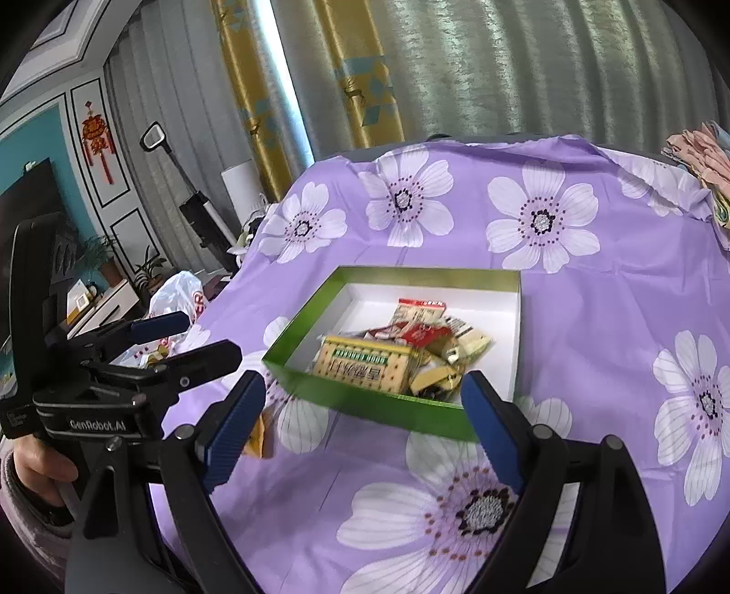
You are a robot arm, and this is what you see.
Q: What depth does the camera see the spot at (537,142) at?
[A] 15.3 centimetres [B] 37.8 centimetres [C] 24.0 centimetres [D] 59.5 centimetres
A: B
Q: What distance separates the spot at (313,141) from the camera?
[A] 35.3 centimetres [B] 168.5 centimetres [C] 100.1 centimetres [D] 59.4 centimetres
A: C
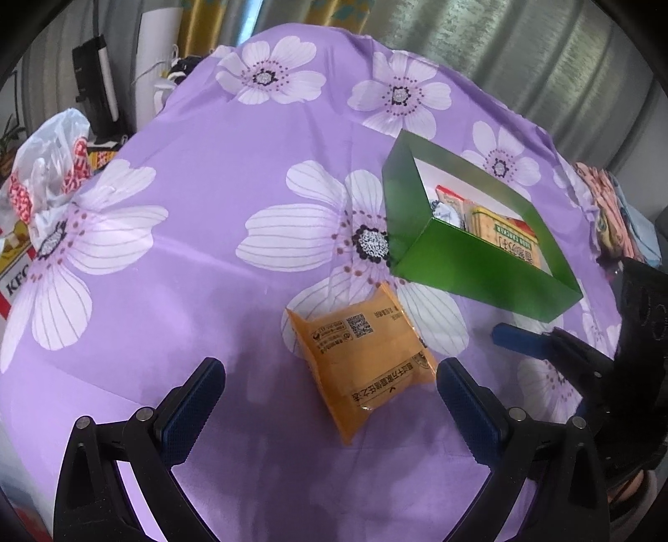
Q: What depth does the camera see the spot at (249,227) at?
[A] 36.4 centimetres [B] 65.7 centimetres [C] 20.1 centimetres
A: C
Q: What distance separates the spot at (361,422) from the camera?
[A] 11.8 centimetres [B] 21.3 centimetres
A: A
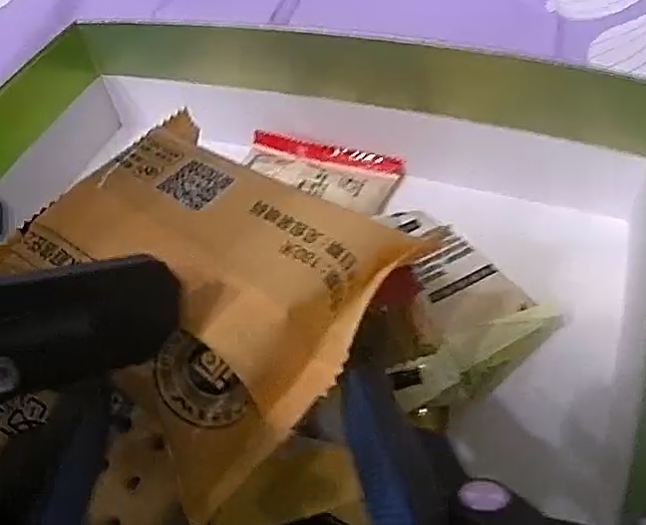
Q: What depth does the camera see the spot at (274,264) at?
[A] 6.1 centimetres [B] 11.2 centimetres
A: B
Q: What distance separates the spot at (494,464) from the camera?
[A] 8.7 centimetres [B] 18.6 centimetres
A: B
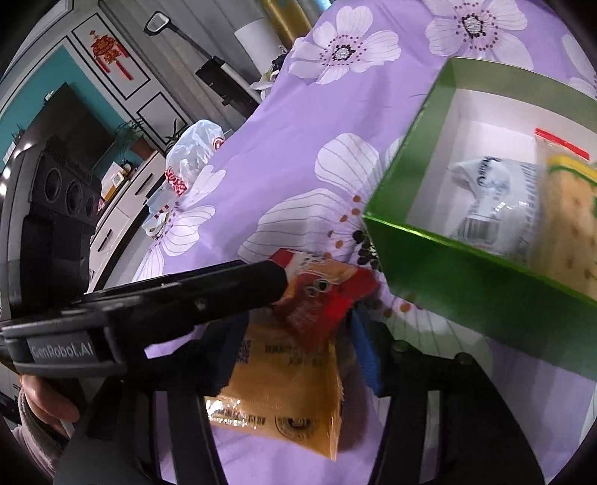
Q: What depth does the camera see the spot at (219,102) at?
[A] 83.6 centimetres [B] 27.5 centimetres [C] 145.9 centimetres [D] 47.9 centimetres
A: C
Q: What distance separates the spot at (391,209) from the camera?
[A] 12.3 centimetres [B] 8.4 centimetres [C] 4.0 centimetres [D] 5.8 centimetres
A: B
